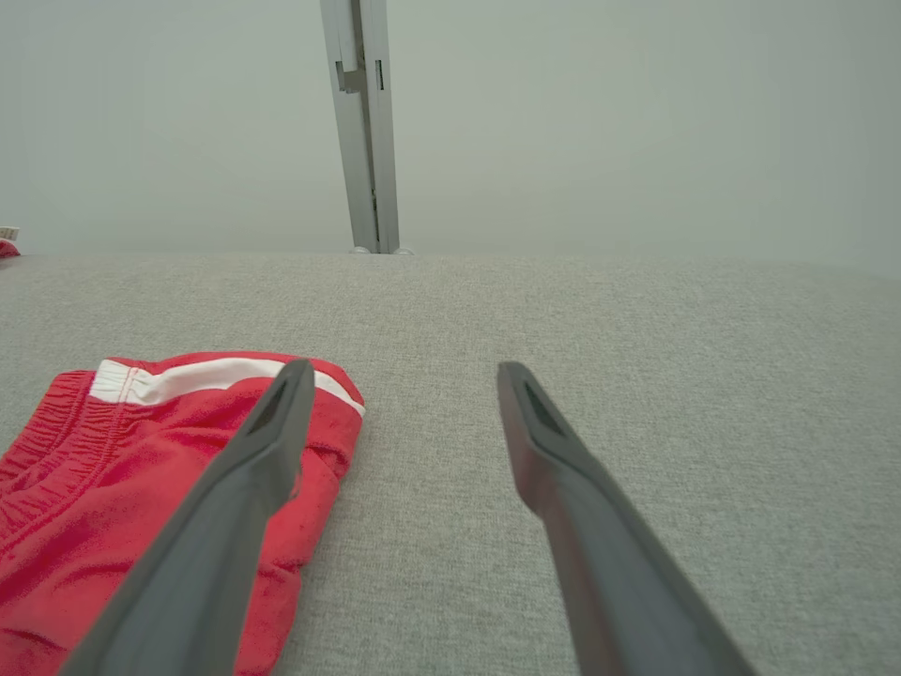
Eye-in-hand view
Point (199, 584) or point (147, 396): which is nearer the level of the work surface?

Point (147, 396)

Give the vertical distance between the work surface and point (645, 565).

12.3 cm

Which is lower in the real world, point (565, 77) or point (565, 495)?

Point (565, 77)

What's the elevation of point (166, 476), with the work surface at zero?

4.9 cm

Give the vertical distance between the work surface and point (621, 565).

12.2 cm

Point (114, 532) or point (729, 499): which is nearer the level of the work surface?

Point (729, 499)

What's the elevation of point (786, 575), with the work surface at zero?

0.0 cm

